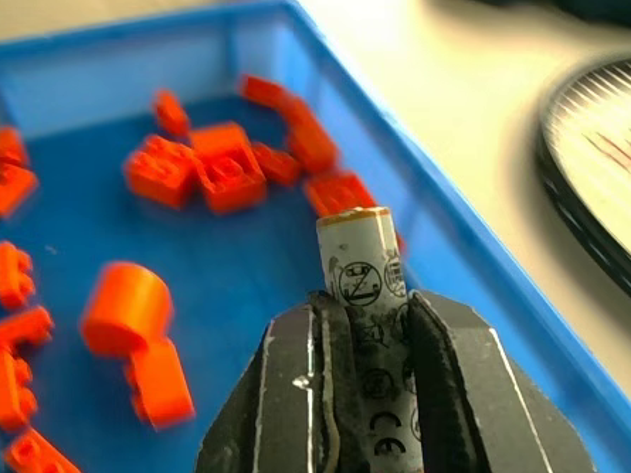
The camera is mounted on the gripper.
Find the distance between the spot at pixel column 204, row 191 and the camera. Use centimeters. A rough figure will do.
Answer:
That's 30 cm.
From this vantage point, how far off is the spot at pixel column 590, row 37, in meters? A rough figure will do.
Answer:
About 0.45 m from the camera.
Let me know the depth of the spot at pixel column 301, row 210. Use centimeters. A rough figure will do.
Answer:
About 31 cm from the camera.
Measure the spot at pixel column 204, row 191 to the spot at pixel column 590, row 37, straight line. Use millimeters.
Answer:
My estimate is 346 mm.
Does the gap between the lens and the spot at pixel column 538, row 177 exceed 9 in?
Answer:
yes
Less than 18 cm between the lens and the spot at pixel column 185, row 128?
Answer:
no
